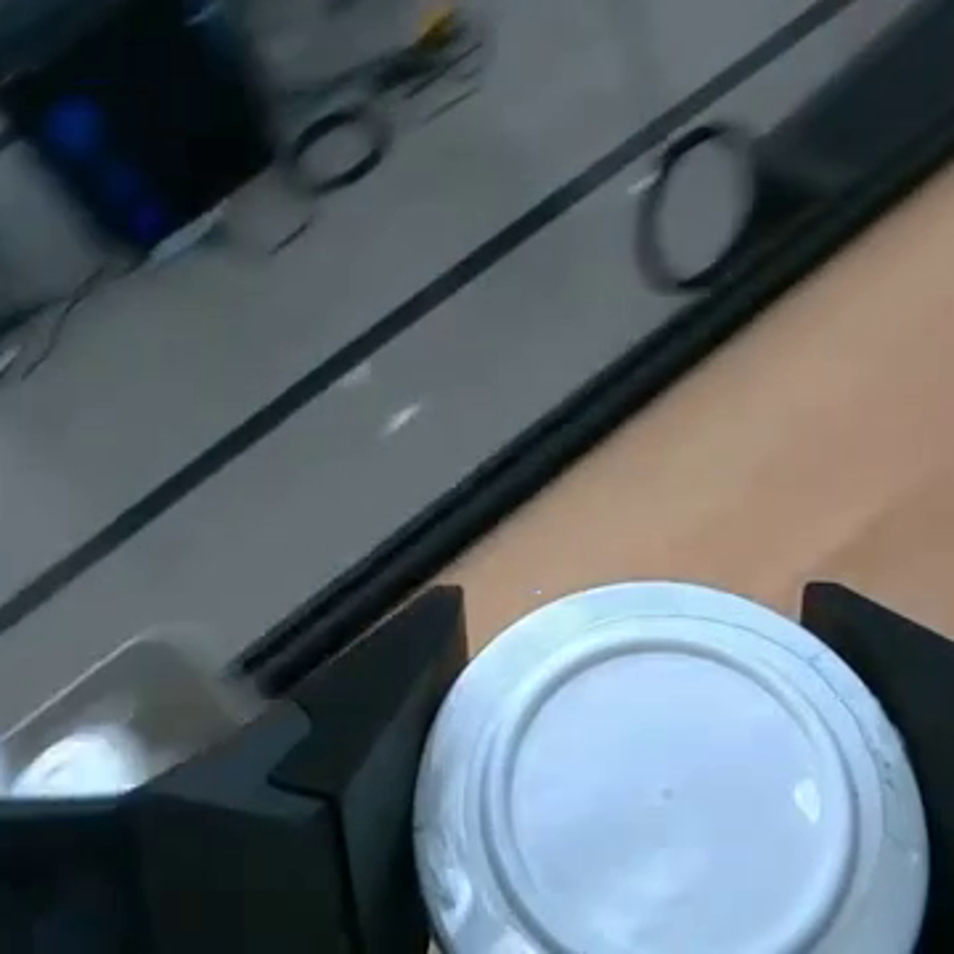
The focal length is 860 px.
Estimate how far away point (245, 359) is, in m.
1.830
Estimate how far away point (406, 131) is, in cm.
213.4
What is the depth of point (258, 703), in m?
0.321
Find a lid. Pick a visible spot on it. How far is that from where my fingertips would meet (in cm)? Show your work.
Where the fingertips would meet: at (627, 636), depth ≈ 11.0 cm
Lid: at (650, 812), depth ≈ 7.7 cm
Ahead = object depth - fingertip depth = 7.7 - 11.0 = -3.3 cm
Right of the fingertips ≈ -0.1 cm
Down from the fingertips ≈ 1.0 cm
Total distance = √(ahead² + right² + down²) = √((-3.3)² + (-0.1)² + 1.0²) = 3.4 cm
